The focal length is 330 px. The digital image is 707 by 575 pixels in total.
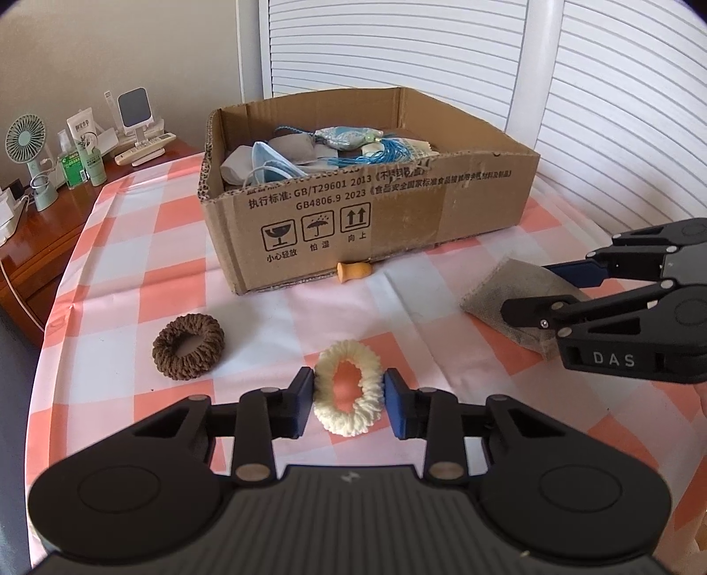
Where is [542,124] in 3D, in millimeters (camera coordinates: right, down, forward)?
(274, -244, 359)

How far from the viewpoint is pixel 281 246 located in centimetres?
19.7

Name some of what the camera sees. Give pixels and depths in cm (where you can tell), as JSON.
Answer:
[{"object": "pouch", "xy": [491, 292], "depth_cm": 20.9}, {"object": "open cardboard box", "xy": [398, 212], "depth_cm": 21.1}, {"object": "small wooden peg", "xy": [354, 271], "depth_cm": 22.1}, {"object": "cream knitted scrunchie", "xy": [340, 420], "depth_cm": 13.5}, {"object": "brown scrunchie", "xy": [188, 352], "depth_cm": 18.1}, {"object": "nightstand", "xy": [40, 248]}]

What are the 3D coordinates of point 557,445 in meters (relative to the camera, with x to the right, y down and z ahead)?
(0.049, 0.035, 0.061)

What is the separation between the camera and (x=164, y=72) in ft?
2.045

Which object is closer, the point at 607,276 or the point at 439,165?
the point at 607,276

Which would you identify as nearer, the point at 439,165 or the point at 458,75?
the point at 439,165

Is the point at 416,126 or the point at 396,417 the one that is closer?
the point at 396,417

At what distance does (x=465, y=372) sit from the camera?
180 millimetres

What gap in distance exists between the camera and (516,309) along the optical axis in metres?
0.176

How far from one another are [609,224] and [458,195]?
32.6cm

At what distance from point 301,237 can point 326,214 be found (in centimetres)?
2.1

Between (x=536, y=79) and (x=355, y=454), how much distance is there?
485 millimetres

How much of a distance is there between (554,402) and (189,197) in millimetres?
369

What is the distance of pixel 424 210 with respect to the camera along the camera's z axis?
0.218m

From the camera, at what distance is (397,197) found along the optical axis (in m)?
0.201

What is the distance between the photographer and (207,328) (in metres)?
0.182

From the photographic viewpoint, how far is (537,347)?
18.7 centimetres
